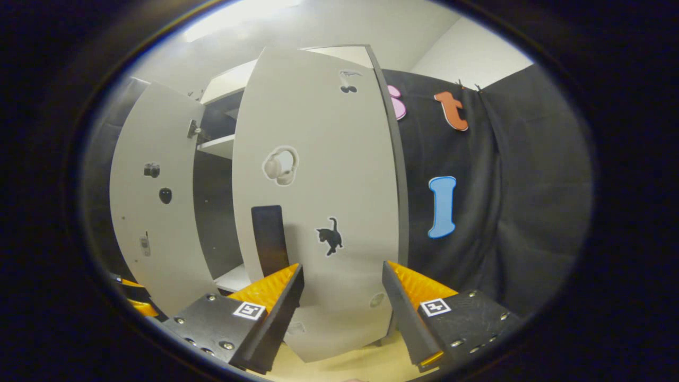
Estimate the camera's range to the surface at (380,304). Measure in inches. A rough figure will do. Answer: About 11 inches
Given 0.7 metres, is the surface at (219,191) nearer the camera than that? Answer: Yes
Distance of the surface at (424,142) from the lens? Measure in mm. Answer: About 666 millimetres
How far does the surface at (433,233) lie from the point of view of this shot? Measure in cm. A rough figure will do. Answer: About 69 centimetres
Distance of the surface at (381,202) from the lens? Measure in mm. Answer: About 282 millimetres
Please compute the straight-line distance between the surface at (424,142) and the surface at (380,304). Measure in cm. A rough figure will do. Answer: About 71 centimetres
